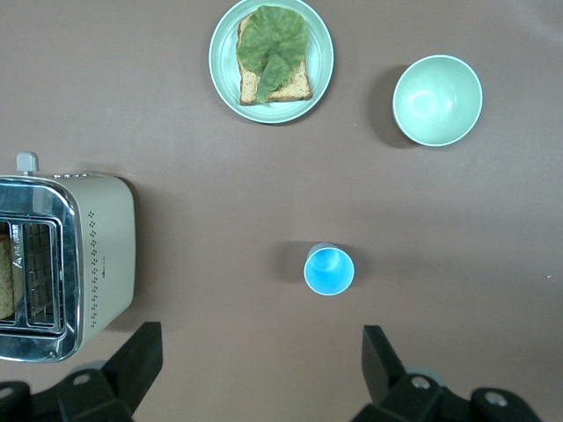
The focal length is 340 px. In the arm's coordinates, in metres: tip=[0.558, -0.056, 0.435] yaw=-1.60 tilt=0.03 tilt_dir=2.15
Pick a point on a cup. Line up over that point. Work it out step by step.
Cup: pixel (329, 267)
Spot straight below the gripper: (284, 224)
Error right in the image ≈ 0.076 m
Error up in the image ≈ -0.076 m
Image right, in the arm's axes = (cos(yaw), sin(yaw)) = (cos(-1.60), sin(-1.60)) = (-0.029, -1.000)
Image up, in the arm's axes = (-sin(yaw), cos(yaw)) = (1.000, -0.029)
Move = error right × image right + error up × image up = 0.076 × (-0.029, -1.000) + (-0.076) × (1.000, -0.029) = (-0.078, -0.074) m
New position = tip + move = (0.558, -0.056) + (-0.078, -0.074) = (0.480, -0.130) m
Distance to move = √((-0.078)² + (-0.074)²) = 0.108 m
Lined up already (within 0.02 m)? 0.108 ≥ 0.02, so no
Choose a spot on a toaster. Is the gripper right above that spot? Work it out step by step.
Toaster: pixel (67, 224)
Spot straight below the gripper: (284, 224)
Error right in the image ≈ -0.274 m
Error up in the image ≈ 0.027 m
Image right, in the arm's axes = (cos(yaw), sin(yaw)) = (cos(-1.60), sin(-1.60)) = (-0.029, -1.000)
Image up, in the arm's axes = (-sin(yaw), cos(yaw)) = (1.000, -0.029)
Move = error right × image right + error up × image up = -0.274 × (-0.029, -1.000) + 0.027 × (1.000, -0.029) = (0.035, 0.273) m
New position = tip + move = (0.558, -0.056) + (0.035, 0.273) = (0.593, 0.217) m
Distance to move = √(0.035² + 0.273²) = 0.275 m
Lined up (within 0.02 m)? 0.275 ≥ 0.02, so no
